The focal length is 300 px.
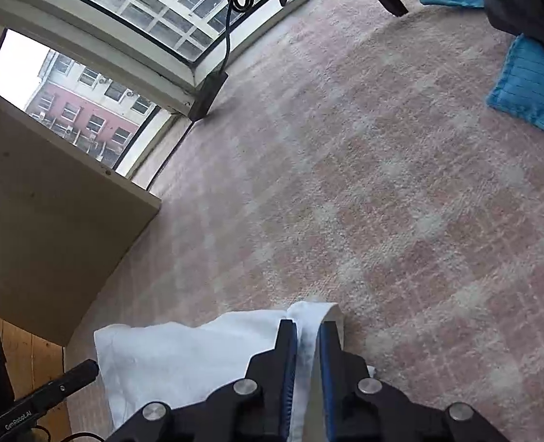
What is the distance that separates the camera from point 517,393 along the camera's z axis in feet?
0.229

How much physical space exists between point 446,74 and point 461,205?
0.291ft

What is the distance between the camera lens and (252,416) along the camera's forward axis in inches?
2.74

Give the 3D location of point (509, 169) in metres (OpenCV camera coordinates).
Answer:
(0.106, -0.027, 0.103)

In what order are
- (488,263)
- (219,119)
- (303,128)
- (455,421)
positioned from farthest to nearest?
1. (219,119)
2. (303,128)
3. (488,263)
4. (455,421)

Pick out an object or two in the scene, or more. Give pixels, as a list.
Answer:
- windows (127,20)

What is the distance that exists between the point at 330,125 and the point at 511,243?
133 millimetres

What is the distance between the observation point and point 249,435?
63mm

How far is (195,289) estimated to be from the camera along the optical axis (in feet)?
0.742

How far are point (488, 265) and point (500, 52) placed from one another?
0.440ft

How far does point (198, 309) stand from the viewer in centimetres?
21.6

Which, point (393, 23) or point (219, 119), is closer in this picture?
point (393, 23)

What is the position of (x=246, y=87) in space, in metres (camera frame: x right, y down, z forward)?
(-0.028, -0.138, 0.286)

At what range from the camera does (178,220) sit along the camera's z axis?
0.282 meters

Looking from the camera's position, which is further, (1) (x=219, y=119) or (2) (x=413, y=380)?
(1) (x=219, y=119)

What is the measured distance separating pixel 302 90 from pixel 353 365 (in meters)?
0.206

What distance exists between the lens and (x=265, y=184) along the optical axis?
0.691 feet

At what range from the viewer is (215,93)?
0.305 metres
